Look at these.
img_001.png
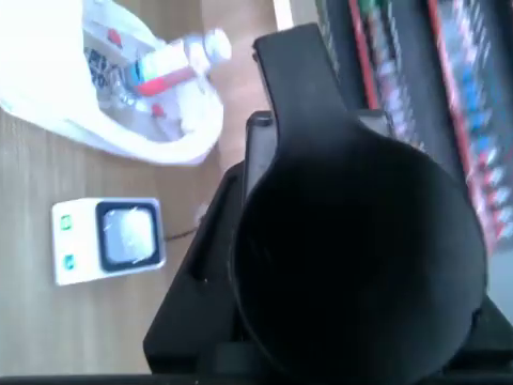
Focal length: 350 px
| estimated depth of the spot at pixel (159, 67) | 53.0 centimetres. |
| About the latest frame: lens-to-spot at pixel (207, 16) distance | 74.1 centimetres. |
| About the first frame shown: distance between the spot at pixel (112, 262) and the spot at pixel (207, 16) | 55.6 centimetres. |
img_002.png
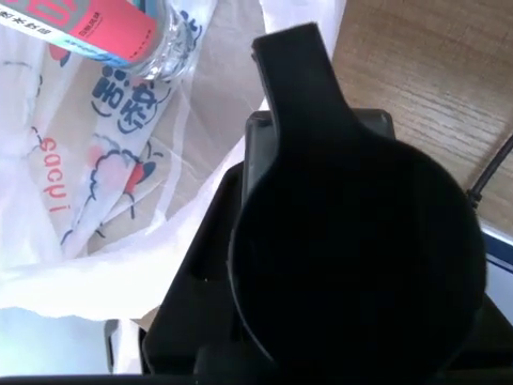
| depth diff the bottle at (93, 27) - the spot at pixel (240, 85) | -6.9 centimetres. |
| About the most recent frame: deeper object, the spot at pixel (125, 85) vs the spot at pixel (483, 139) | The spot at pixel (125, 85). |
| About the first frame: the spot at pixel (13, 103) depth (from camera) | 39.6 centimetres. |
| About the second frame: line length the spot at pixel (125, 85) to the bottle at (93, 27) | 10.0 centimetres. |
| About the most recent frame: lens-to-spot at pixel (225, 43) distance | 25.7 centimetres. |
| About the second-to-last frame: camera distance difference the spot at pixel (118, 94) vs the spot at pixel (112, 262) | 10.0 centimetres. |
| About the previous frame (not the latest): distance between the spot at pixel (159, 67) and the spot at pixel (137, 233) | 25.0 centimetres. |
